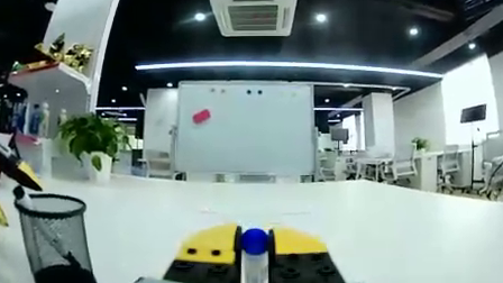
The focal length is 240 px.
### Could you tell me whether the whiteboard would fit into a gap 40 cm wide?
No

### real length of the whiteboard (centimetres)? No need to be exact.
90

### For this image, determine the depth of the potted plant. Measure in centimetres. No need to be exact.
82

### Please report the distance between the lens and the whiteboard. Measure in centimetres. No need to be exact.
148

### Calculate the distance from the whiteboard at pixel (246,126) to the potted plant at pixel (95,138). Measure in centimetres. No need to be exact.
90

